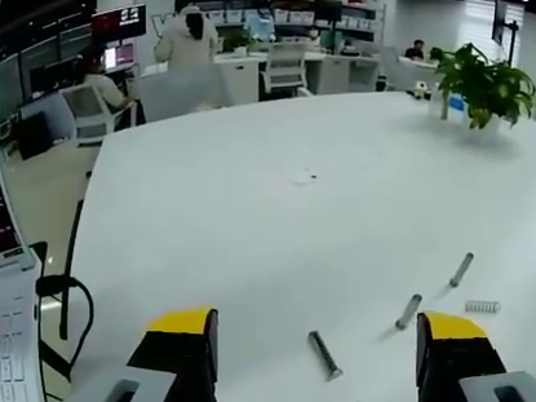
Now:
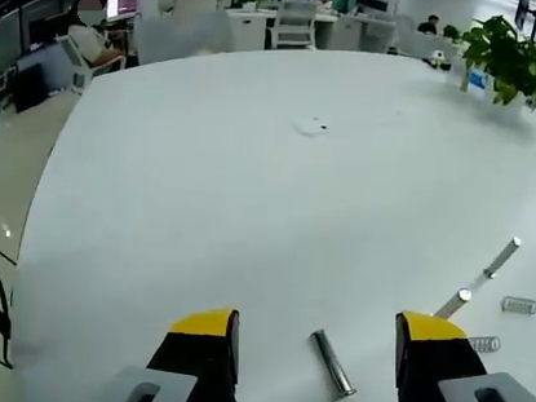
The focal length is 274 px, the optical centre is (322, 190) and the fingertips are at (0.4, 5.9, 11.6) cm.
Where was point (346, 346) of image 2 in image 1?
[338, 340]
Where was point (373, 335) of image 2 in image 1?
[359, 331]
